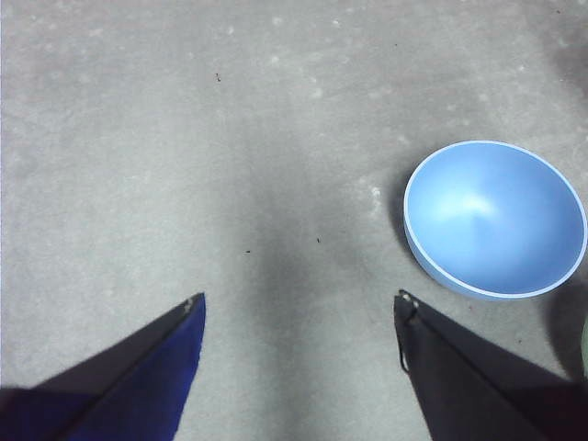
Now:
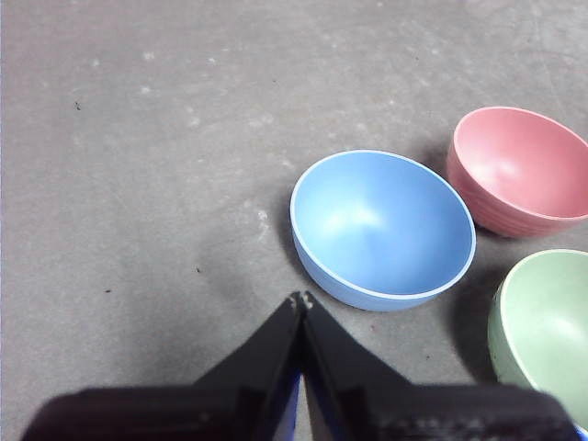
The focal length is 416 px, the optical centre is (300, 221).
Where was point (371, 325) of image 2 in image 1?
[469, 306]
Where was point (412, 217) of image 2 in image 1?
[525, 208]
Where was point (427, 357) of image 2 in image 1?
[519, 341]
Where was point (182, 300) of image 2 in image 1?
[305, 265]
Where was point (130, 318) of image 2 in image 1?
[265, 275]
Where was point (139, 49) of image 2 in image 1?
[268, 13]
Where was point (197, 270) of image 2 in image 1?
[318, 239]
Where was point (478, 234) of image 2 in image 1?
out of view
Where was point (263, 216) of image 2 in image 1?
[376, 193]
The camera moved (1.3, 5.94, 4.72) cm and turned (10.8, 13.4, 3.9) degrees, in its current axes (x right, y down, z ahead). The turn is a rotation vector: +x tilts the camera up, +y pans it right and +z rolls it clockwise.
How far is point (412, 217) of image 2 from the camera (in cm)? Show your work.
In image 1: (525, 208)
Lens distortion: small
With the camera's turn undone = (525, 208) rotated by (-10.8, -13.4, -3.9) degrees = (414, 274)
Disparity in y = 274 - 217 = 57 px
Pixels from centre = 274 - 221 = 53 px
Depth = (focal length * move down - pixels from centre * move ahead) / disparity = (416 * 5.94 - 53 * 4.72) / 57 = (2471.04 - 250.16) / 57 = 2220.88 / 57 = 39.0 cm
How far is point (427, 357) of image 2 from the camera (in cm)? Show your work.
In image 1: (519, 341)
Lens distortion: small
With the camera's turn undone = (519, 341) rotated by (-10.8, -13.4, -3.9) degrees = (426, 404)
Disparity in y = 404 - 357 = 47 px
Pixels from centre = 404 - 221 = 183 px
Depth = (focal length * move down - pixels from centre * move ahead) / disparity = (416 * 5.94 - 183 * 4.72) / 47 = (2471.04 - 863.76) / 47 = 1607.28 / 47 = 34.2 cm
